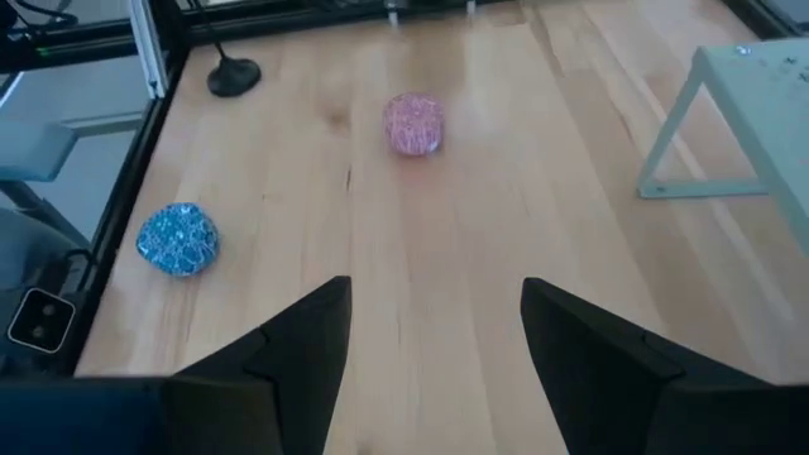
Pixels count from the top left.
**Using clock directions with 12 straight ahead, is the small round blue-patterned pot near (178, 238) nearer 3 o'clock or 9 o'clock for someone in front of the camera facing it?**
3 o'clock

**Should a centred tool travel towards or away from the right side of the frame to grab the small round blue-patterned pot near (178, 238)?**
away from

